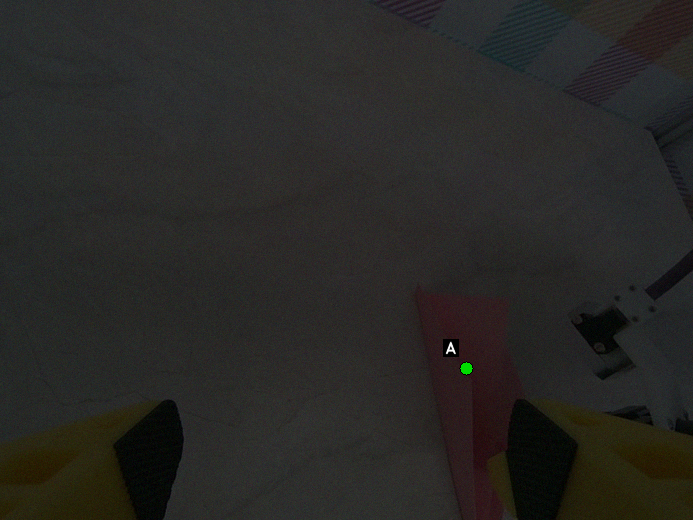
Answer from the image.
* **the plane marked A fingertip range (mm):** 258
